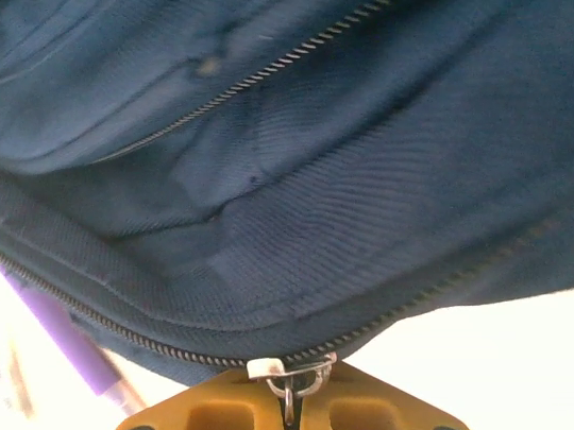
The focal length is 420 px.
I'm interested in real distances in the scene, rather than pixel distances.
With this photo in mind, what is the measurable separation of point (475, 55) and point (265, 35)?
0.05 m

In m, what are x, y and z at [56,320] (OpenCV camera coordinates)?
(-0.129, 0.059, 0.232)

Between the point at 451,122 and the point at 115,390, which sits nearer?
the point at 451,122

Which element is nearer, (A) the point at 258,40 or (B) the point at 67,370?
(A) the point at 258,40

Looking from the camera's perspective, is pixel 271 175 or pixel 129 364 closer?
pixel 271 175

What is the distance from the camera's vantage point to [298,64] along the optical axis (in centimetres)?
11.2

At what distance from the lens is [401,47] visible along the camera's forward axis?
10.0 cm

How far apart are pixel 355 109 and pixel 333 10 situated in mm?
25

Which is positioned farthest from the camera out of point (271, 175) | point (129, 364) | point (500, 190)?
point (129, 364)

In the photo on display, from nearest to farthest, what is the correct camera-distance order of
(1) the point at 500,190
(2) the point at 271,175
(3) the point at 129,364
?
(1) the point at 500,190
(2) the point at 271,175
(3) the point at 129,364

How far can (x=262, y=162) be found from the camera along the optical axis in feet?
0.38

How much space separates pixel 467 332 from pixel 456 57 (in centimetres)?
7.9

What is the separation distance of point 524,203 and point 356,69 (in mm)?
51

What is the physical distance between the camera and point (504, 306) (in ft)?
0.38

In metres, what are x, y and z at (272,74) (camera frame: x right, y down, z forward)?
(-0.004, -0.038, 0.115)

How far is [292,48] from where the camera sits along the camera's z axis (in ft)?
0.36

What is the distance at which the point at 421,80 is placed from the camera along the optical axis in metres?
0.10

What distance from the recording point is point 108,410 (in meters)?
0.26

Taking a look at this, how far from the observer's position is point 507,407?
0.413ft

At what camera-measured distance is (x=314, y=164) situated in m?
0.11

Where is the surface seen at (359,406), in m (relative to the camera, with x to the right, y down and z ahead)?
(0.013, 0.033, 0.071)

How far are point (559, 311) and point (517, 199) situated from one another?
4.2 centimetres

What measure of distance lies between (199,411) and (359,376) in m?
0.03
